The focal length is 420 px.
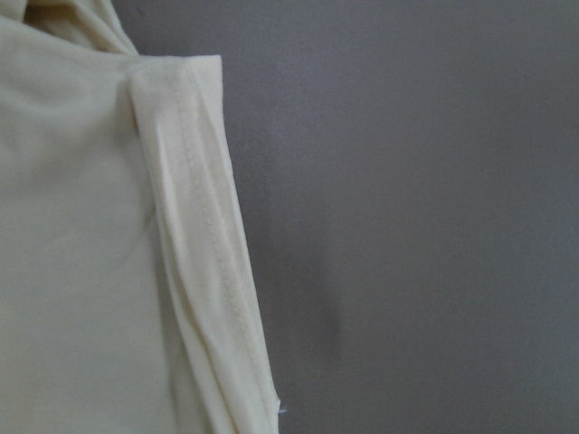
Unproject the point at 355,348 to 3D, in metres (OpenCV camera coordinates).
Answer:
(0.030, 0.063, 0.197)

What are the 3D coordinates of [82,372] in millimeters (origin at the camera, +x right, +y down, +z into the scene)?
(-75, 57, 151)

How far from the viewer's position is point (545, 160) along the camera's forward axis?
0.892ft

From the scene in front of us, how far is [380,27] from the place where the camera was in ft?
0.765

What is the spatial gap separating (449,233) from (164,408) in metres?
0.166

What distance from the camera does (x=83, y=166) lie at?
162 millimetres

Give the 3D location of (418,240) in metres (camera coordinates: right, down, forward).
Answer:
(0.068, 0.013, 0.222)

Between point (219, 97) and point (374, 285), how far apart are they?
0.380 ft

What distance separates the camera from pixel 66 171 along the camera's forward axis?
160 millimetres

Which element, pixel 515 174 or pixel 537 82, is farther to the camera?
pixel 537 82

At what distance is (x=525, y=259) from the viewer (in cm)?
25.1

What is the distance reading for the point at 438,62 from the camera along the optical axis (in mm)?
247

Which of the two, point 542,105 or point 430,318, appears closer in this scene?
point 430,318

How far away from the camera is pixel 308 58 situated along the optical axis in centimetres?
21.1

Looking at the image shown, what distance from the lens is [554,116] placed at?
0.282 meters

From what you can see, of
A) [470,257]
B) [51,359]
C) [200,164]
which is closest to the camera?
[51,359]

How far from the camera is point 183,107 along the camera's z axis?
0.595ft

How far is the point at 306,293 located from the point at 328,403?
0.050 m

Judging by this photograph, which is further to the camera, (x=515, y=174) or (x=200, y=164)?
(x=515, y=174)

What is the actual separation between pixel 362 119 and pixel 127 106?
0.115 metres

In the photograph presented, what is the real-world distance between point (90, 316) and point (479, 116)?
234 millimetres

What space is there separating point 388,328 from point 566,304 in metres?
0.135

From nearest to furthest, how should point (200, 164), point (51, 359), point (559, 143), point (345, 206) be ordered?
1. point (51, 359)
2. point (200, 164)
3. point (345, 206)
4. point (559, 143)
